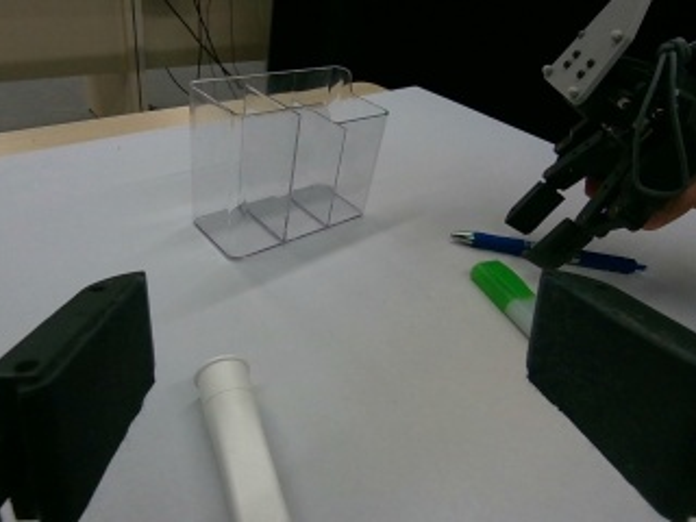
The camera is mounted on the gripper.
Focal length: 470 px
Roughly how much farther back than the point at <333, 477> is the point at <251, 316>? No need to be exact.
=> Around 7 cm.
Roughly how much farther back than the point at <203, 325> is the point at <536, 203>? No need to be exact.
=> Around 11 cm.
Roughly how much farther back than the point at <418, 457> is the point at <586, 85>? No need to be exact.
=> Around 7 cm.
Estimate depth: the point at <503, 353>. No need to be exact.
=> Around 29 cm.
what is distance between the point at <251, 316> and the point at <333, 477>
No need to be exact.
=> Around 11 cm.
